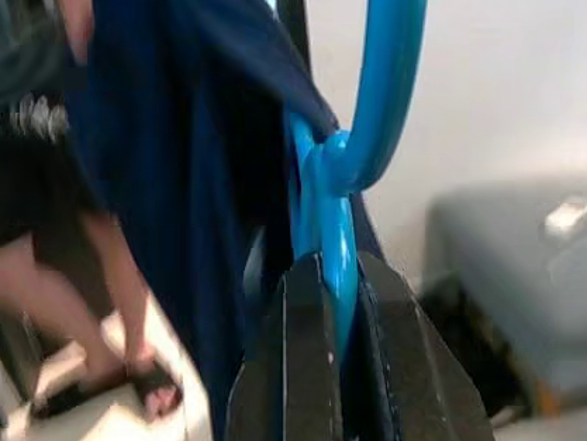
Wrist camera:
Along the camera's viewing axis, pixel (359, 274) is 3 in out.
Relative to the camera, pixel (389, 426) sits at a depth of 3 in.
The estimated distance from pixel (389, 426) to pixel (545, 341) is 36 in.
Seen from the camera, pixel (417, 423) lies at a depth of 3 in.
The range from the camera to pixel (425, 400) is 3 in.
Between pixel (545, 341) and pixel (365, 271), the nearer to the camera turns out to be pixel (365, 271).
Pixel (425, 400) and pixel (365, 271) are 1 in apart.
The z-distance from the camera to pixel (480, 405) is 3 in.
